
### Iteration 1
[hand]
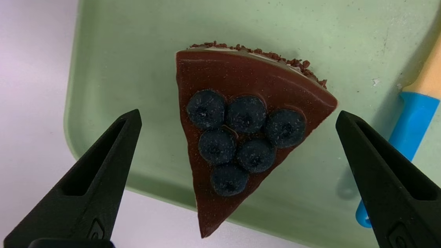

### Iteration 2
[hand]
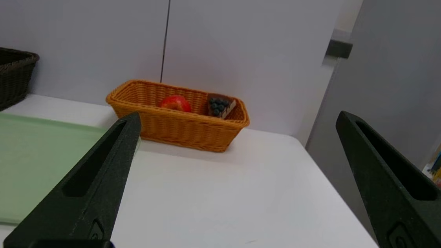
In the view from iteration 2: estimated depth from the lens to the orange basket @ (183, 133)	52.7 centimetres.
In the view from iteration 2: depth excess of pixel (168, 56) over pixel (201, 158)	12.4 centimetres.
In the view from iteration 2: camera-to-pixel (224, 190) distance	43.2 centimetres.
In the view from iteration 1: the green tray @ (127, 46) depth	14.8 centimetres.
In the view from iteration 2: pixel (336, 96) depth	102.2 centimetres.
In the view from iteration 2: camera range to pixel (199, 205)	38.4 centimetres.
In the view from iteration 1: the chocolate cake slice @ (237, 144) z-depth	10.9 centimetres.
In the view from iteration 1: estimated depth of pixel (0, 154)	17.4 centimetres.
